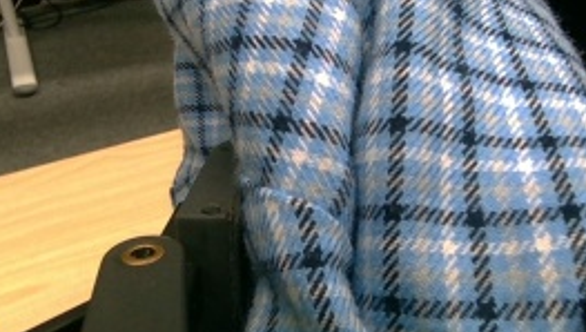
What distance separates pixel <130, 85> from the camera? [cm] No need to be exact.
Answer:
164 centimeters
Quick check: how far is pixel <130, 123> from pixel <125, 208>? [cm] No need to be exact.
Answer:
119 centimeters
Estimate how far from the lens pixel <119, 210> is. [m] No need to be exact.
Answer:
0.35 meters
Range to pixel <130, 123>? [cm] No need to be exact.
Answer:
147 centimeters
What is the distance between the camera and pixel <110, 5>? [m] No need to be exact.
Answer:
2.11 meters
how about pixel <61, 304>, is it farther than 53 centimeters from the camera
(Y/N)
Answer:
N
